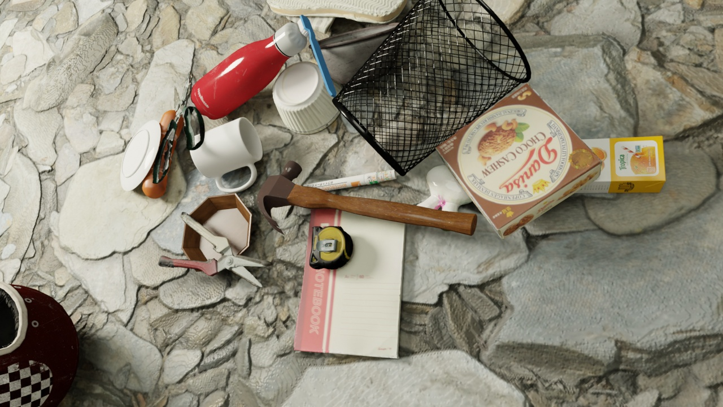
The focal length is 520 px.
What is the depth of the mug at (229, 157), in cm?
84.2
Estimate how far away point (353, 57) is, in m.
0.763
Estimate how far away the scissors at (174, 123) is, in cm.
83.9
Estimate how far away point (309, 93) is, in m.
0.802
